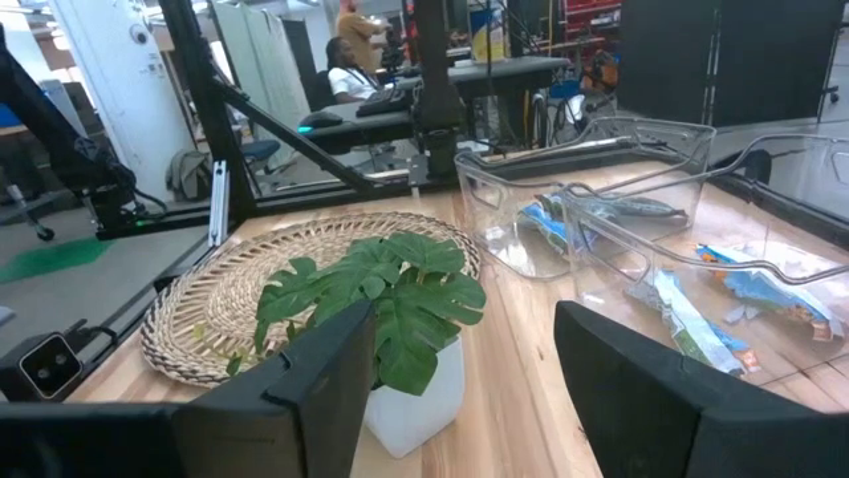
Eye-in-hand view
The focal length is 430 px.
**Question:** Distance, please: fingertips to the plant at pixel (395,271). In centimetres, please. Return JSON.
**Answer:** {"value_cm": 12.2}

